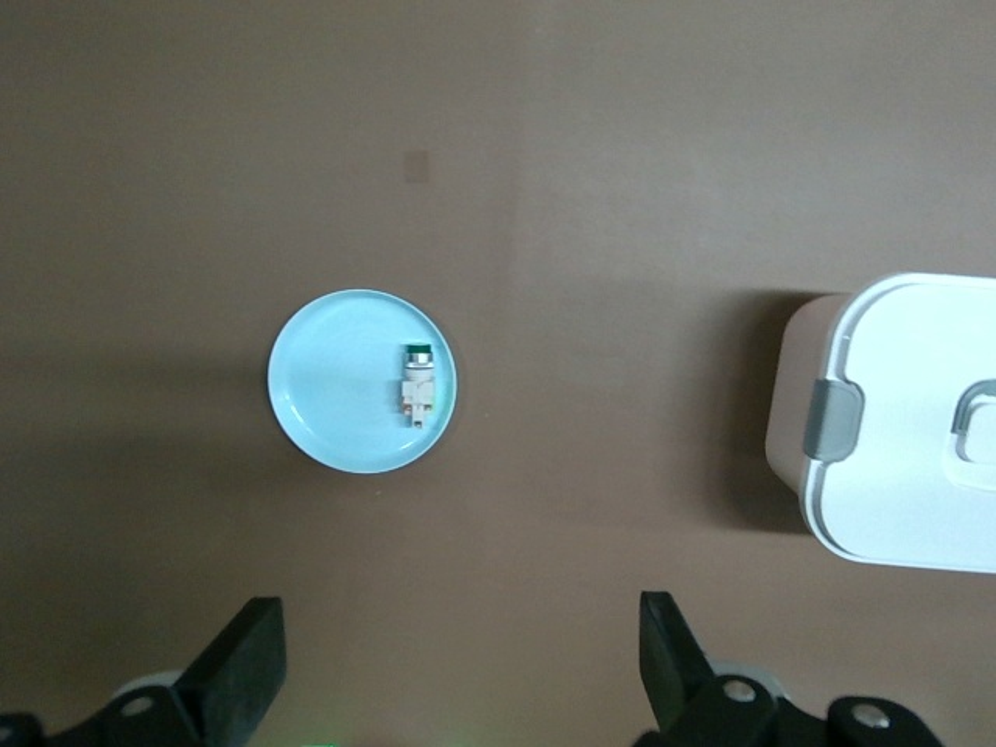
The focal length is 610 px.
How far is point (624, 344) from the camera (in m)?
0.614
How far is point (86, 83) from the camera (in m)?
0.558
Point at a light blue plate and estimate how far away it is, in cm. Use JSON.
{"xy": [336, 358], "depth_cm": 60.4}
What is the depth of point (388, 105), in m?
0.568
